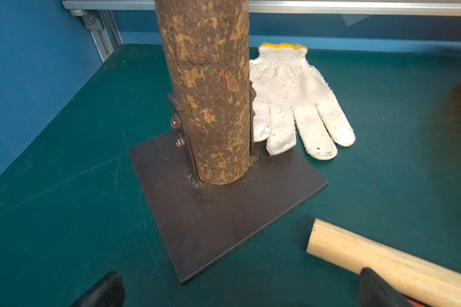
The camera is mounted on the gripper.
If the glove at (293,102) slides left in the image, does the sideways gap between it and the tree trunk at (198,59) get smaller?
yes
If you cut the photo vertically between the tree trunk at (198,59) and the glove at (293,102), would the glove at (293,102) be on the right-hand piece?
yes
